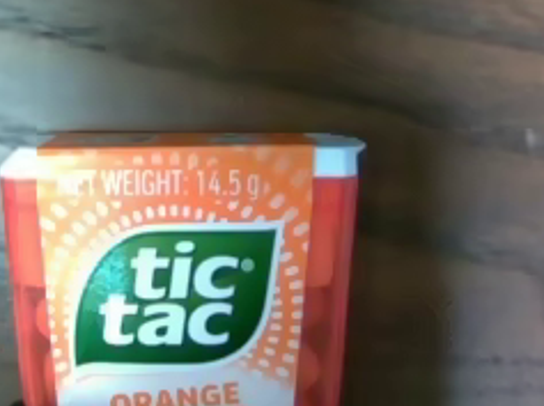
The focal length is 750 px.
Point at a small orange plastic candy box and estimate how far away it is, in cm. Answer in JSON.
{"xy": [180, 232], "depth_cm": 7.4}
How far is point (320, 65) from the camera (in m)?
0.093
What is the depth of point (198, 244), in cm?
7.4
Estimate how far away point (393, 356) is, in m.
0.098
